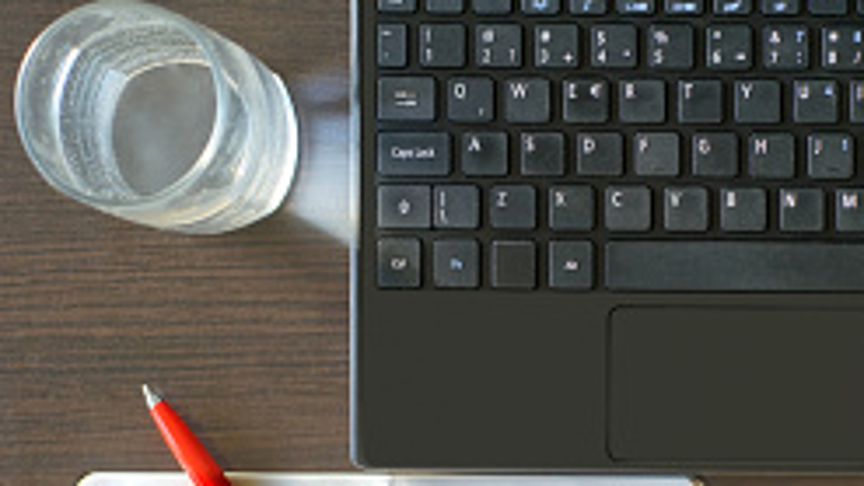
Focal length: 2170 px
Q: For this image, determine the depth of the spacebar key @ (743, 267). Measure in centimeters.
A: 69.9cm.
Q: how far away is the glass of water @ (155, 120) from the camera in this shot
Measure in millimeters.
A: 720mm.
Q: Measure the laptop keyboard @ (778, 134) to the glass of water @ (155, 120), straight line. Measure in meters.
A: 0.205m.
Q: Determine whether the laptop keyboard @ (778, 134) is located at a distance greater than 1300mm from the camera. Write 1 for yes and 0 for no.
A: 0
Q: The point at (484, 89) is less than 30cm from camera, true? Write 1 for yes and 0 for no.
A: 0
